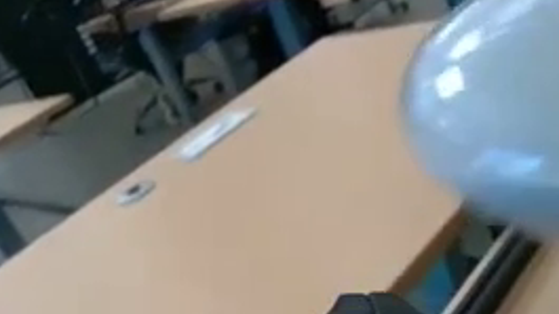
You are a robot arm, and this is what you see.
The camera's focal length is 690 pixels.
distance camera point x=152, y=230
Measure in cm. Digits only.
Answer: 96.1
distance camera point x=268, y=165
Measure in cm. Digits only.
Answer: 101.0
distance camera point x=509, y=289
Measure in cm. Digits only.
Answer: 53.2
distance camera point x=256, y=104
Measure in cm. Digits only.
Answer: 131.3
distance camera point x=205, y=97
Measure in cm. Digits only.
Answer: 380.1
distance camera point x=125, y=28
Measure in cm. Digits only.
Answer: 326.0
